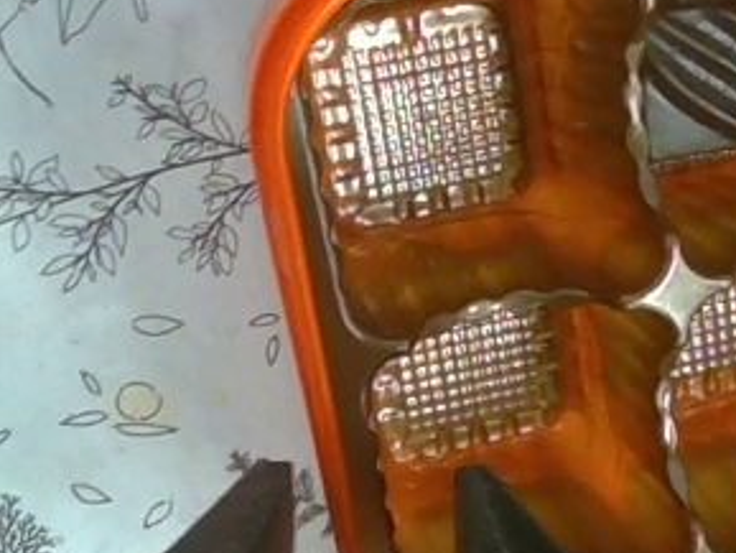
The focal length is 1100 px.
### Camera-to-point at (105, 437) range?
approximately 18.8 centimetres

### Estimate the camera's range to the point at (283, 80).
approximately 12.0 centimetres

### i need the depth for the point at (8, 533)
approximately 19.0 centimetres

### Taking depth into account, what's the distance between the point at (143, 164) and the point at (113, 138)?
approximately 0.6 centimetres

